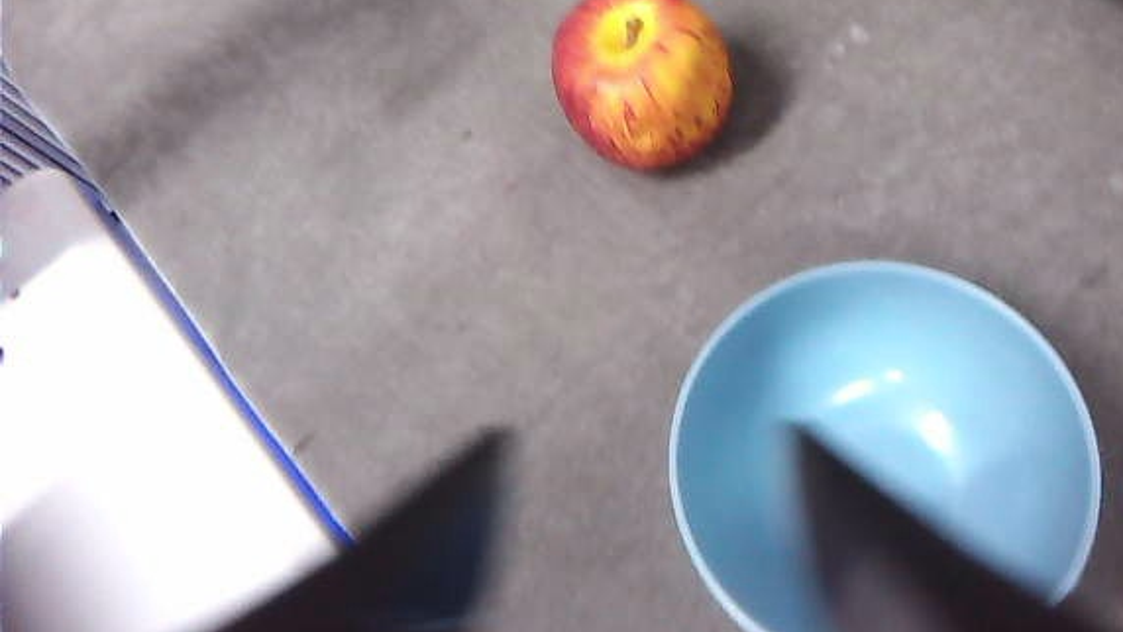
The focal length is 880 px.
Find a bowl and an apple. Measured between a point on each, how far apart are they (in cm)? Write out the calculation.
Bowl: at (884, 458), depth ≈ 30.7 cm
Apple: at (642, 73), depth ≈ 34.3 cm
Difference across the image ≈ 16.3 cm
Depth difference = 34.3 - 30.7 = 3.6 cm
Distance = √(difference across the image² + depth difference²) = √(16.3² + 3.6²) = 16.7 cm
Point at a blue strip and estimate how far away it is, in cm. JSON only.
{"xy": [238, 399], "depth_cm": 39.3}
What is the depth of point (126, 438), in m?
0.40
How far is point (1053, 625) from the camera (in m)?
0.07
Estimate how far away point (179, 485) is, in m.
0.38
